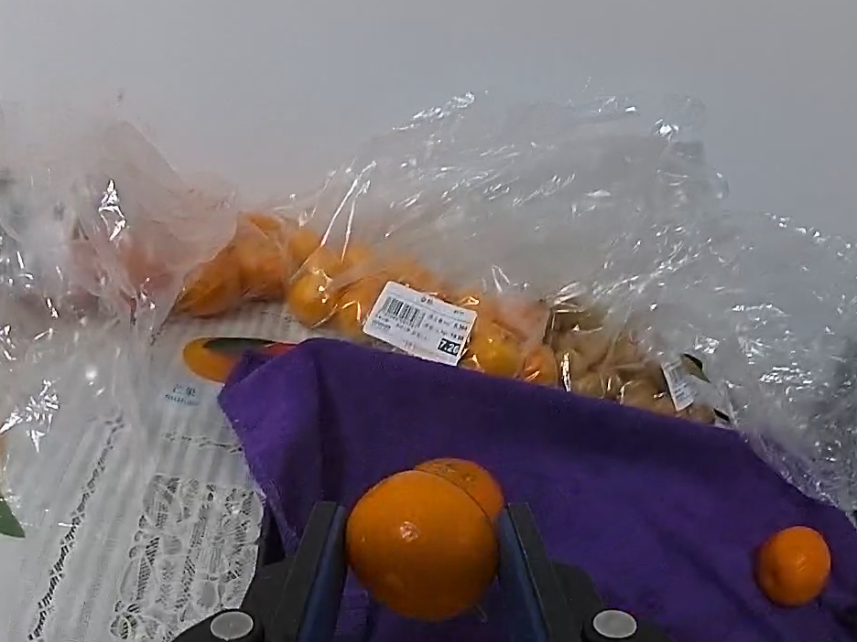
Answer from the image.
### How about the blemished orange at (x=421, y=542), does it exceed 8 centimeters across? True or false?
false

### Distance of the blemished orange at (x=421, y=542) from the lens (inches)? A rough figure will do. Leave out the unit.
4

